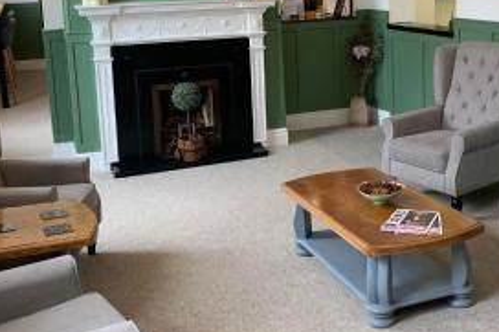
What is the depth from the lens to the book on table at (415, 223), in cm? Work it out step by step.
Edges: (381, 225), (442, 229)
Physical size across the line of sight ≈ 30.1 cm
Size in pixels = √((442 − 381)² + (229 − 225)²) = 61 px
Focal length ≈ 680 px
Distance from the camera = focal length × physical size ÷ size in pixels = 680 × 30.1 ÷ 61 = 335.5 cm
